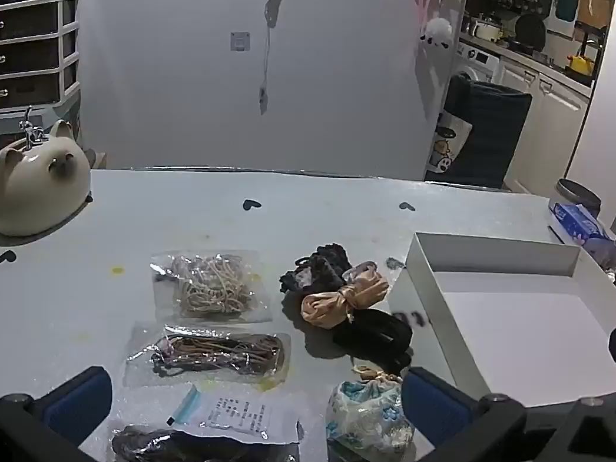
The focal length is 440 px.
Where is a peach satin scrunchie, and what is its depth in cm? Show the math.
Pixel: (324, 311)
Edges: (304, 319), (385, 279)
Size in the image = sqrt((385 - 304)^2 + (319 - 279)^2) = 90 px
Real size ≈ 9.0 cm
Distance from the camera = focal length * real size / size in the image = 440 * 9.0 / 90 = 44.0 cm
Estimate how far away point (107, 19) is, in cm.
106.0
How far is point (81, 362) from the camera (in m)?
0.395
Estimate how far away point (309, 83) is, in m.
1.234
